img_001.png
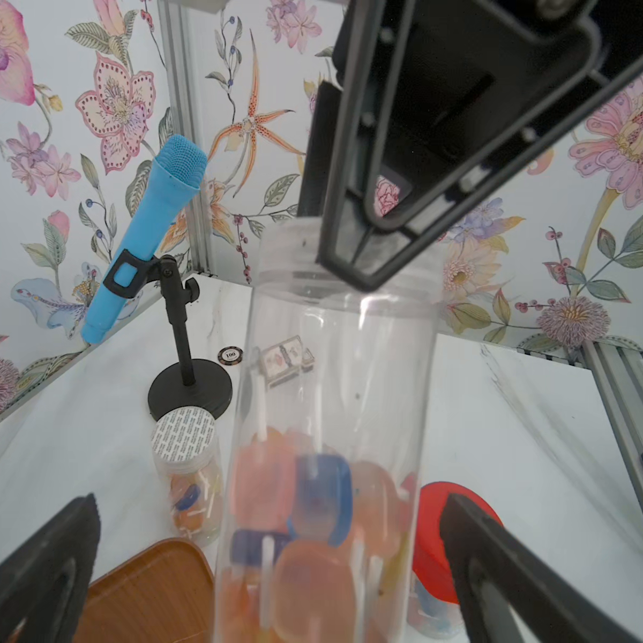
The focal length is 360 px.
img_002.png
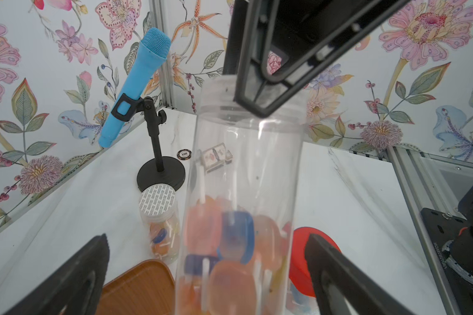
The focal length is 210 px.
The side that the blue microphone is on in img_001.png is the left.
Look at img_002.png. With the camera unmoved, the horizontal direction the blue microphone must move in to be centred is right.
